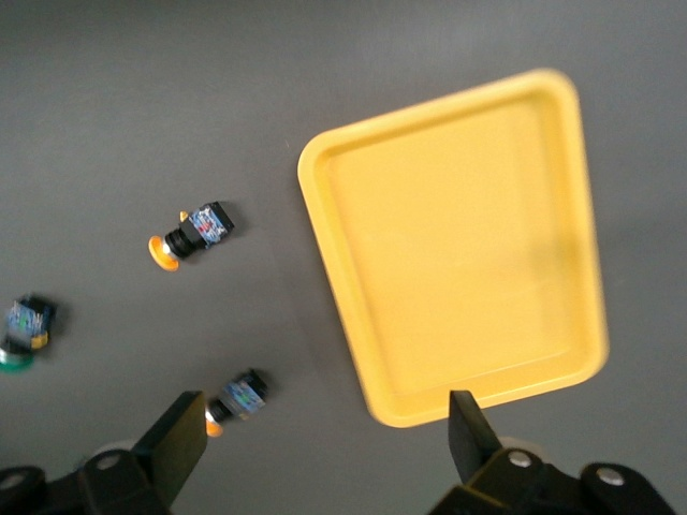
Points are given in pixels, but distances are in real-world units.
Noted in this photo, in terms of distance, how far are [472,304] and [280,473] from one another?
12.55 inches

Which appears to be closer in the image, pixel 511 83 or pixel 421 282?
pixel 511 83

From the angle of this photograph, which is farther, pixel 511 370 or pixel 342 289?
pixel 511 370

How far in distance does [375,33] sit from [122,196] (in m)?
0.296

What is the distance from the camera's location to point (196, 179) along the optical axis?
1.369ft

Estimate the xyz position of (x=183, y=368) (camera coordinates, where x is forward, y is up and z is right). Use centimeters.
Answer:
(47.6, -12.6, -18.8)

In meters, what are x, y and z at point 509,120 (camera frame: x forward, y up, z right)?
(0.402, 0.135, 0.159)

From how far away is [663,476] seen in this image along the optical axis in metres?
0.526

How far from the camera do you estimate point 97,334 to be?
0.463 metres

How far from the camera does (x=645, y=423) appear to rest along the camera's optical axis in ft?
1.653

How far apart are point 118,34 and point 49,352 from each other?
1.149 feet

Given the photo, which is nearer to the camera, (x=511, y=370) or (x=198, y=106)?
(x=198, y=106)

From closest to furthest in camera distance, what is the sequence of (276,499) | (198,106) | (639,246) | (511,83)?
(511,83), (198,106), (639,246), (276,499)

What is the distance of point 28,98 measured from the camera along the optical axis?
1.293 ft

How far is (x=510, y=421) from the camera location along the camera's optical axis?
0.500 metres

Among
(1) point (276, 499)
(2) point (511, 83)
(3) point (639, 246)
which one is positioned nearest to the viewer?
(2) point (511, 83)

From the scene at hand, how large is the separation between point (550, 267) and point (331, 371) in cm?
26.8

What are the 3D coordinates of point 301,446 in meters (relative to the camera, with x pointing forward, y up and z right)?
(0.508, -0.231, -0.056)

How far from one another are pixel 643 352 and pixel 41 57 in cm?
70.2

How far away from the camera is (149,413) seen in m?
0.492

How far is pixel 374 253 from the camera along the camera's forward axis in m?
0.437

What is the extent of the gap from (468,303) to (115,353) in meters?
0.402

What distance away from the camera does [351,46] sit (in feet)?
1.260
